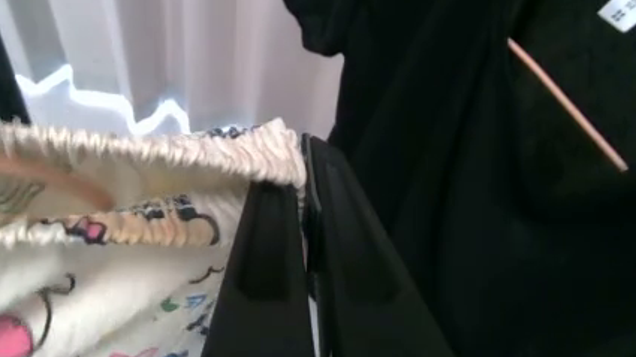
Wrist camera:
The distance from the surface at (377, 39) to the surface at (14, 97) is 40.9 centimeters.
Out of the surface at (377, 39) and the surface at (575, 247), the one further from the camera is the surface at (377, 39).
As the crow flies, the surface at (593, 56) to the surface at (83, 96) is 134.4 centimeters.
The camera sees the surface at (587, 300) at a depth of 34.9 centimeters.
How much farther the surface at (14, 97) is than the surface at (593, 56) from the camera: 20.7 centimeters.
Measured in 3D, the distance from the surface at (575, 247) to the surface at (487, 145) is 9.2 centimeters.
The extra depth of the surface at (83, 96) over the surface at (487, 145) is 95.0 centimeters.
